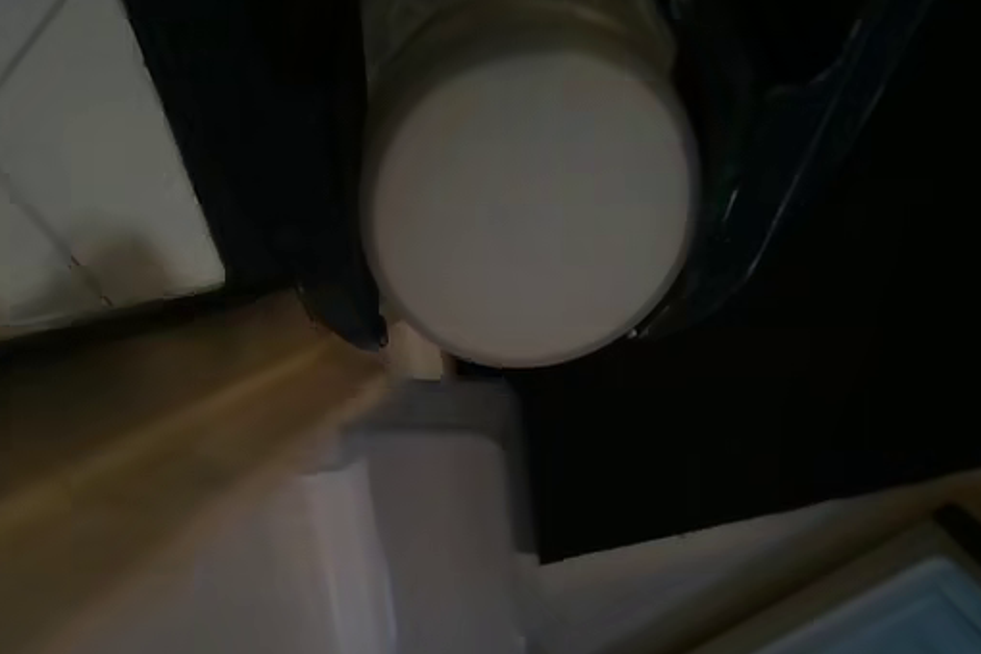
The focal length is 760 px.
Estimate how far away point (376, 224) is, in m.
0.070
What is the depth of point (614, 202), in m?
0.068
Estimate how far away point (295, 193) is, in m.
0.071
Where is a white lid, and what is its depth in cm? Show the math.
Location: (531, 177)
Opposite edges: (365, 228), (695, 184)
Size in pixels = sqrt((695 - 365)**2 + (228 - 184)**2) = 333 px
Real size ~ 3.0 cm
Distance from the camera = focal length * real size / size in pixels = 760 * 3.0 / 333 = 6.8 cm
